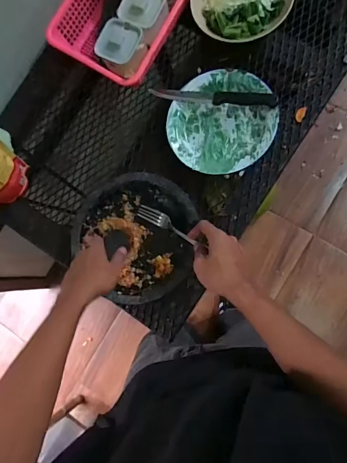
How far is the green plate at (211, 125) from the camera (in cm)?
70.1
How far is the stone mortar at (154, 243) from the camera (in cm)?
66.7
